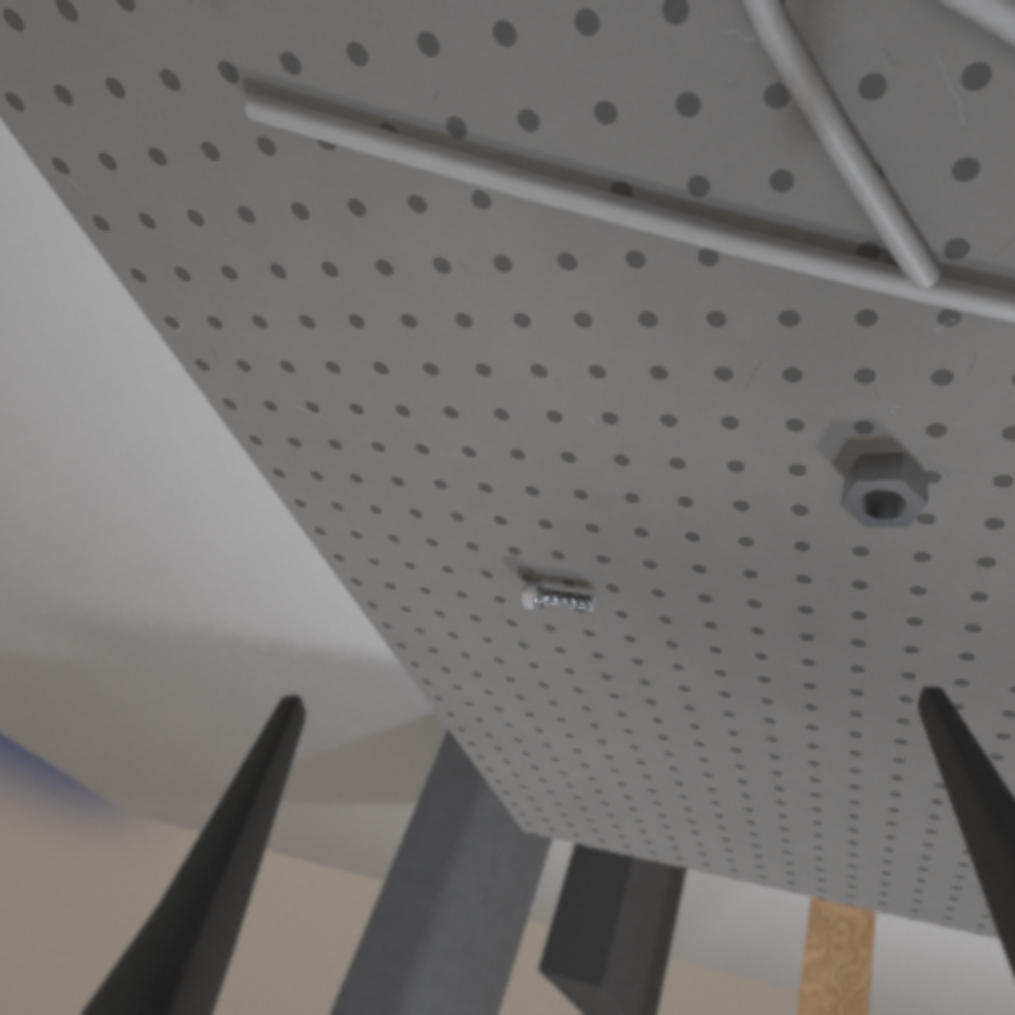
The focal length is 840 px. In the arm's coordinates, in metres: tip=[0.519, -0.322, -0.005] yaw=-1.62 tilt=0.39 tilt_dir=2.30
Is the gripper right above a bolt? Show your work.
Bolt: pixel (542, 593)
Going straight down, the gripper lands at: (722, 316)
Error right in the picture: about -0.045 m
Error up in the picture: about -0.114 m
Picture right, in the arm's axes = (cos(yaw), sin(yaw)) = (cos(-1.62), sin(-1.62)) = (-0.049, -0.999)
Picture up, in the arm's axes = (-sin(yaw), cos(yaw)) = (0.999, -0.049)
Move = error right * picture right + error up * picture up = -0.045 * (-0.049, -0.999) + (-0.114) * (0.999, -0.049) = (-0.112, 0.051) m
Goal = tip + move = (0.519, -0.322) + (-0.112, 0.051) = (0.407, -0.271) m
Length of the move = sqrt((-0.112)^2 + 0.051^2) = 0.123 m
Lined up (within 0.02 m)? 0.123 >= 0.02, so no
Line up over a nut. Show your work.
Nut: pixel (884, 504)
Going straight down, the gripper lands at: (722, 316)
Error right in the picture: about 0.042 m
Error up in the picture: about -0.043 m
Picture right, in the arm's axes = (cos(yaw), sin(yaw)) = (cos(-1.62), sin(-1.62)) = (-0.049, -0.999)
Picture up, in the arm's axes = (-sin(yaw), cos(yaw)) = (0.999, -0.049)
Move = error right * picture right + error up * picture up = 0.042 * (-0.049, -0.999) + (-0.043) * (0.999, -0.049) = (-0.045, -0.040) m
Goal = tip + move = (0.519, -0.322) + (-0.045, -0.040) = (0.474, -0.362) m
Length of the move = sqrt((-0.045)^2 + (-0.040)^2) = 0.060 m
Lined up before moving (within 0.02 m)? 0.060 >= 0.02, so no
